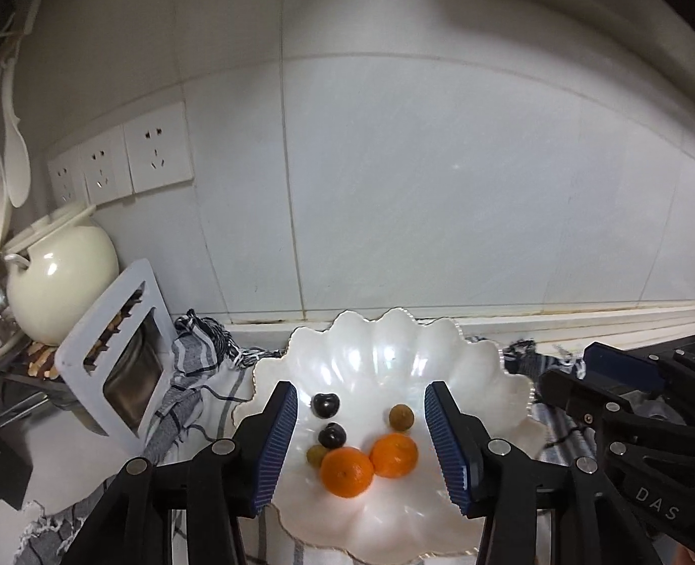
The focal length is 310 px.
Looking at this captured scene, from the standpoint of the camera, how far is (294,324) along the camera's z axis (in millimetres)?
395

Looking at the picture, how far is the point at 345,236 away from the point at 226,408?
0.247m

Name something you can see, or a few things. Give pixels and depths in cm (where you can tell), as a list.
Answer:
- cream ceramic pot (57, 274)
- white shell-shaped dish (380, 355): 36.2 cm
- wall sockets (122, 163): 27.7 cm
- white rack (117, 355): 24.7 cm

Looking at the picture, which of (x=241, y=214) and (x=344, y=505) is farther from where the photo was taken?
(x=241, y=214)

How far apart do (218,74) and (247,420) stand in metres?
0.316

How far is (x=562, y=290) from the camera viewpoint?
37.4cm

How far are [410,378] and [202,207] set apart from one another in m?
0.313

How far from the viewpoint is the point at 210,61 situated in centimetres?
23.4

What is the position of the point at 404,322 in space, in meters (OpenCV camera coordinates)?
(0.069, 0.047, 0.368)

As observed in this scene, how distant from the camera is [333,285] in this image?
375 millimetres

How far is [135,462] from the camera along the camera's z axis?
0.200ft

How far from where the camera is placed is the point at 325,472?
0.226 m

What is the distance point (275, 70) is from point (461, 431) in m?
0.321

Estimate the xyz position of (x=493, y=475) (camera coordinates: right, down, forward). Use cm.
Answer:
(4.0, 5.2, 6.5)

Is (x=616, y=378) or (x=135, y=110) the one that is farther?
(x=135, y=110)

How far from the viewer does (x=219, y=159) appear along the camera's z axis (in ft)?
0.959

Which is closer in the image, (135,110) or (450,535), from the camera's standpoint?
(450,535)

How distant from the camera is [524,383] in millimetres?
262
